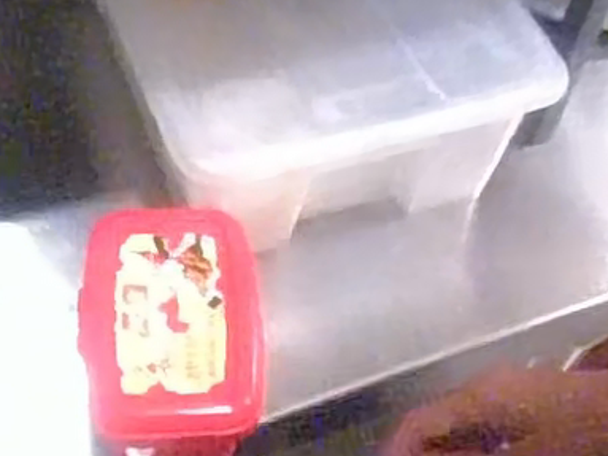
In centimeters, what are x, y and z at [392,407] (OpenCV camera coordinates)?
(6.3, 13.0, 74.4)

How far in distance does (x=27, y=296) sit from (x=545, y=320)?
0.379 m

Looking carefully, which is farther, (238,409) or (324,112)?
(324,112)

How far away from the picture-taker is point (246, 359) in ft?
1.998

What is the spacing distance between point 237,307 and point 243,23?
0.207 metres

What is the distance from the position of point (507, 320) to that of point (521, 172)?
141 millimetres

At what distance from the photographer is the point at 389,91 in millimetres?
695

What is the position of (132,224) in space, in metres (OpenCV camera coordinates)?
(-0.111, -0.002, 0.651)

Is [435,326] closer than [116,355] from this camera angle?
No

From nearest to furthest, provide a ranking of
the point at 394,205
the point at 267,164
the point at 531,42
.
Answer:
the point at 267,164
the point at 531,42
the point at 394,205

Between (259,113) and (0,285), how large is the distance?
22.6 cm

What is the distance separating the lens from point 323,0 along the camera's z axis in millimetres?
733

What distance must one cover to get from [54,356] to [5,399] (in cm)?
4.7

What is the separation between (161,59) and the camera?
2.183 feet

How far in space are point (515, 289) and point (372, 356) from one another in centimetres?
12.8

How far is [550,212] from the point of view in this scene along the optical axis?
2.722 ft

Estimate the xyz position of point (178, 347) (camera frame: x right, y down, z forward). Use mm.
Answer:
(-76, 72, 606)

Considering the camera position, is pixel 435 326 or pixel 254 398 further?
pixel 435 326

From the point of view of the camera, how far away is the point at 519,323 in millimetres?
765

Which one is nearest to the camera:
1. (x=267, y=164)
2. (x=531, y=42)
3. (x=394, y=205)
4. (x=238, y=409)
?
(x=238, y=409)

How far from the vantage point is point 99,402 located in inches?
22.86

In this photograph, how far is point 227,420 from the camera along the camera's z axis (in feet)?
1.924

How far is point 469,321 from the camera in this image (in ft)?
2.497
